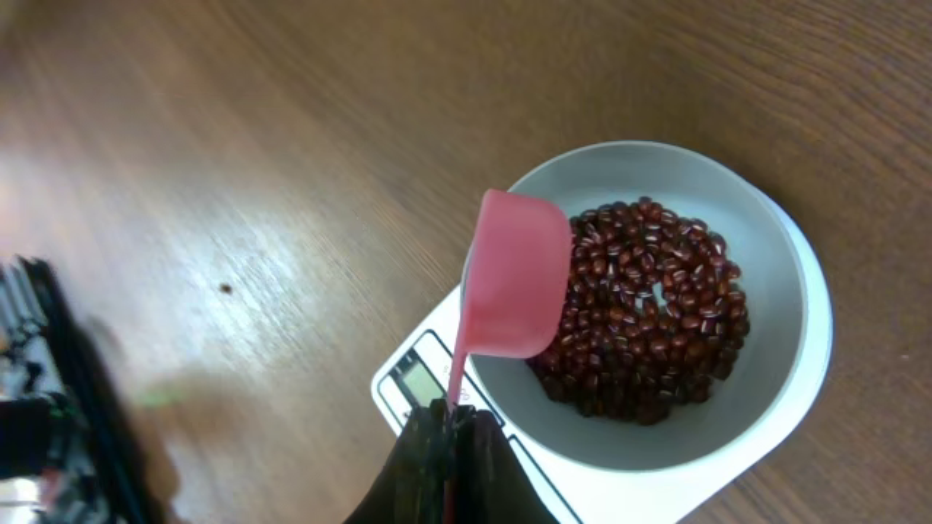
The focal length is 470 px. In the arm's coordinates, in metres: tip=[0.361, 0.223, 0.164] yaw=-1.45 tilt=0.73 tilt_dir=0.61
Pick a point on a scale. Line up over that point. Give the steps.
Scale: at (590, 495)
Where the gripper would land: (569, 393)
Error right in the picture ~ 0.002 m
Error up in the picture ~ -0.049 m
Picture right, in the arm's axes = (cos(yaw), sin(yaw)) = (cos(-1.45), sin(-1.45)) = (0.121, -0.993)
Picture up, in the arm's axes = (-sin(yaw), cos(yaw)) = (0.993, 0.121)
Move = error right * picture right + error up * picture up = 0.002 * (0.121, -0.993) + (-0.049) * (0.993, 0.121) = (-0.048, -0.008) m
Goal = tip + move = (0.361, 0.223) + (-0.048, -0.008) = (0.313, 0.215) m
Length of the move = sqrt((-0.048)**2 + (-0.008)**2) = 0.049 m
Lined up before moving (within 0.02 m)? 0.049 >= 0.02, so no
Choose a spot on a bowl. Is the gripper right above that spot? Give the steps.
Bowl: at (609, 172)
Where the gripper would land: (569, 393)
Error right in the picture ~ 0.022 m
Error up in the picture ~ 0.090 m
Picture right, in the arm's axes = (cos(yaw), sin(yaw)) = (cos(-1.45), sin(-1.45)) = (0.121, -0.993)
Picture up, in the arm's axes = (-sin(yaw), cos(yaw)) = (0.993, 0.121)
Move = error right * picture right + error up * picture up = 0.022 * (0.121, -0.993) + 0.090 * (0.993, 0.121) = (0.092, -0.011) m
Goal = tip + move = (0.361, 0.223) + (0.092, -0.011) = (0.453, 0.212) m
Length of the move = sqrt(0.092**2 + (-0.011)**2) = 0.093 m
Lined up (within 0.02 m)? 0.093 >= 0.02, so no
